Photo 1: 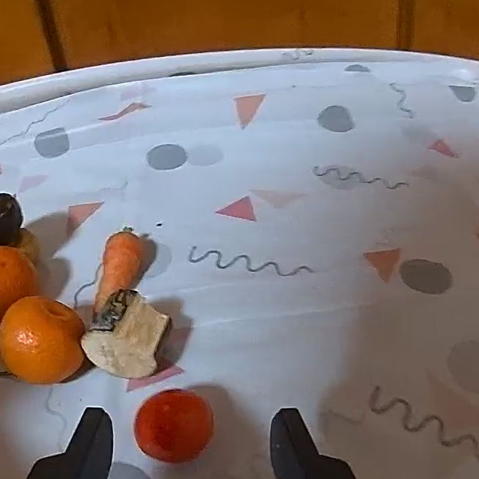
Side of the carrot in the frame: left.
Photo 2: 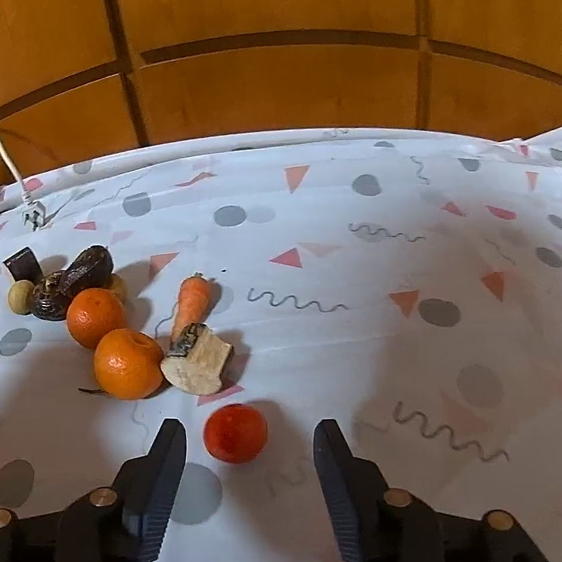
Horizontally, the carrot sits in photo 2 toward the left.
